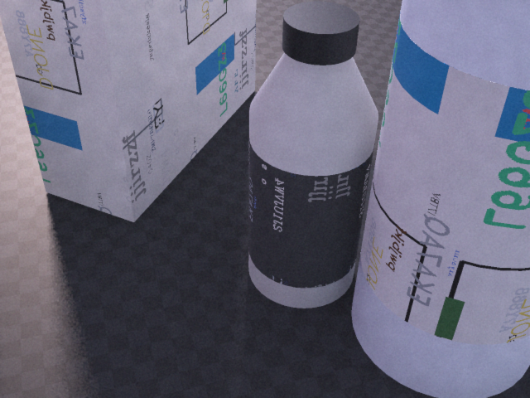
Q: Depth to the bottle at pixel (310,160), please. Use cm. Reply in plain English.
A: 26.1 cm, roughly.
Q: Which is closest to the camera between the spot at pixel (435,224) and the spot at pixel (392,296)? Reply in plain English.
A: It's the spot at pixel (435,224).
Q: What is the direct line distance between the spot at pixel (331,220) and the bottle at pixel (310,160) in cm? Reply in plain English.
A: About 3.6 cm.
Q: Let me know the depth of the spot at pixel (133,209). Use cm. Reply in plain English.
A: It's roughly 36.0 cm from the lens.
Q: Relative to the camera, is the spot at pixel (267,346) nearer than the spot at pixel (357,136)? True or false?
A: False
